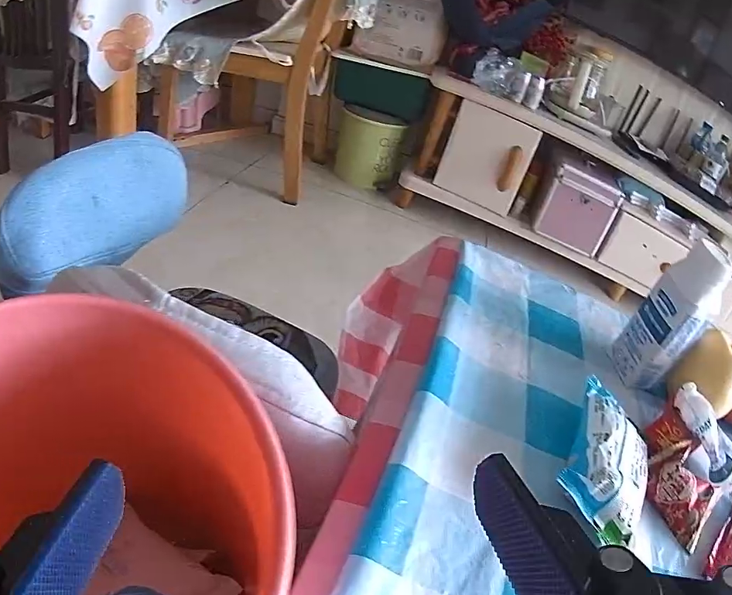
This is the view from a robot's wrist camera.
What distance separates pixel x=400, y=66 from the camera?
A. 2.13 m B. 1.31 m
B.
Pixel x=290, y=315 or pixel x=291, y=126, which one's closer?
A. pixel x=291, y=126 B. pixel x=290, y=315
B.
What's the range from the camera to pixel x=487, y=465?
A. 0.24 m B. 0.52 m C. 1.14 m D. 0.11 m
D.
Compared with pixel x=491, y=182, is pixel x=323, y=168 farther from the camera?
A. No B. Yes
B.
